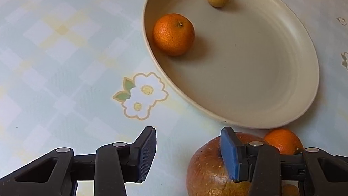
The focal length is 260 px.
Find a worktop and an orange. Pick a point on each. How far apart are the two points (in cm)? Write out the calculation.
Worktop: pixel (20, 46), depth ≈ 20.0 cm
Orange: pixel (174, 34), depth ≈ 21.7 cm
Difference across the image ≈ 14.1 cm
Depth difference = 21.7 - 20.0 = 1.7 cm
Distance = √(difference across the image² + depth difference²) = √(14.1² + 1.7²) = 14.2 cm
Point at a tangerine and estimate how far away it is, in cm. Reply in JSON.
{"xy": [284, 141], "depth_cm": 19.6}
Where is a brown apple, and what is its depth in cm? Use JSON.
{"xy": [213, 175], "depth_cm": 14.0}
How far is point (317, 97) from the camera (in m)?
0.275
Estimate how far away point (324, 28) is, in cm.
35.5
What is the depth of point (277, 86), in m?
0.259
